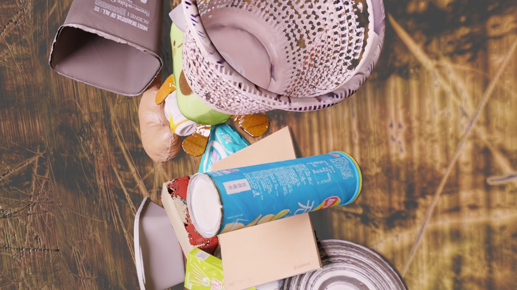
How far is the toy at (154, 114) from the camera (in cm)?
92.5
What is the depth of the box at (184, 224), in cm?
84.8
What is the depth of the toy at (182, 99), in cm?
67.8
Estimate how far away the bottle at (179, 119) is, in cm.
83.4
